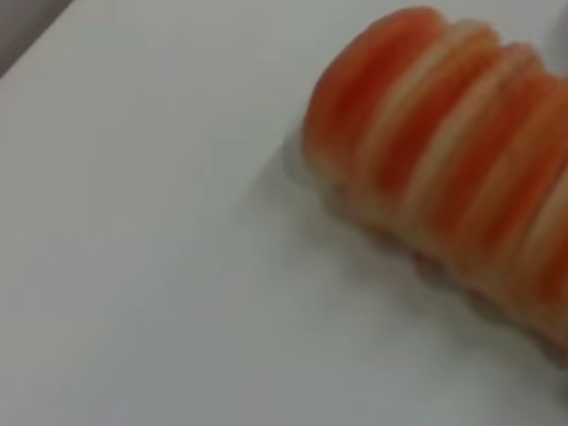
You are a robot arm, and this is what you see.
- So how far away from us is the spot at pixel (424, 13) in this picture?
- That's 333 millimetres.
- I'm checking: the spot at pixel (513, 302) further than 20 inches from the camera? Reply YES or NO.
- NO
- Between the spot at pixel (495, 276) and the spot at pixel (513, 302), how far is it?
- ~8 millimetres
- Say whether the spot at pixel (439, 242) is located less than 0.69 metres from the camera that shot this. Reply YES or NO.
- YES
